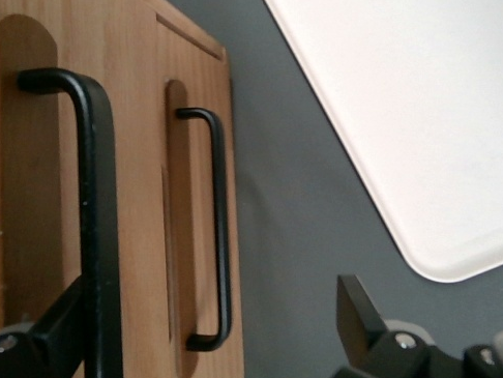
The fingertips would draw level with the tray at (418, 7) after a forward move of 22.9 cm.
To point right at the tray at (418, 7), I need to shift 17.1 cm right and 15.1 cm up.
